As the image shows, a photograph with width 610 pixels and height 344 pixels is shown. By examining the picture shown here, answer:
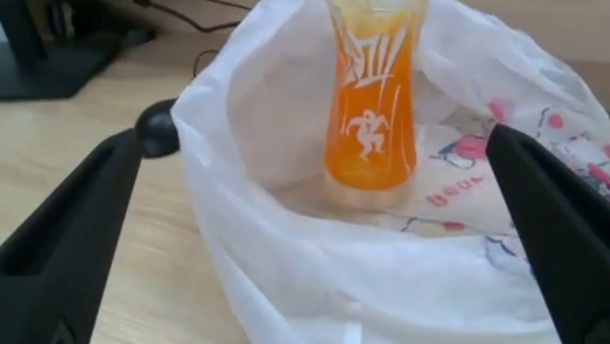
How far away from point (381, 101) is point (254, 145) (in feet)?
0.277

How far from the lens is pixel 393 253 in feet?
0.837

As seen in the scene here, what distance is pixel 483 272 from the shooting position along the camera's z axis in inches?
10.03

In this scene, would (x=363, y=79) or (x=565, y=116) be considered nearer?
(x=363, y=79)

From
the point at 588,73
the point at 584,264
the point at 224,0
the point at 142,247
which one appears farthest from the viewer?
the point at 224,0

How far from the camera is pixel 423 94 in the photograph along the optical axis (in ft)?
1.358

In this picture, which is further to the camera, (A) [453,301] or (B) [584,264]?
(A) [453,301]

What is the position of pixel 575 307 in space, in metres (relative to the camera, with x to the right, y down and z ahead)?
(0.051, 0.026, 0.087)

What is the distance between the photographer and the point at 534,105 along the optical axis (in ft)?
1.217

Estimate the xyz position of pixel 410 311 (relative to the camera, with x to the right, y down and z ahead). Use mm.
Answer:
(53, 71, 230)

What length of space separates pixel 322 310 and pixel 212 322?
0.282 feet

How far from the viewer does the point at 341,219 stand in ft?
1.087

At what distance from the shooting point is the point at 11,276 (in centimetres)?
7.6

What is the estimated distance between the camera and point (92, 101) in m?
0.513

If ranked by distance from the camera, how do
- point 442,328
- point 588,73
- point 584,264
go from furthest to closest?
point 588,73, point 442,328, point 584,264

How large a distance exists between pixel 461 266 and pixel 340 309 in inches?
3.11

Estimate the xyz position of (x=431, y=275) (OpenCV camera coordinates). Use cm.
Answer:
(6.9, 5.6, 24.7)

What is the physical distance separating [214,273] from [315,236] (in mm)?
92

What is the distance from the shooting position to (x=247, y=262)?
0.219 metres

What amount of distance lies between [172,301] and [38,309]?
0.747ft

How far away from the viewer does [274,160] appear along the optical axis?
1.075 ft

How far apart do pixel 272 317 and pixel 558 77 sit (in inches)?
11.66
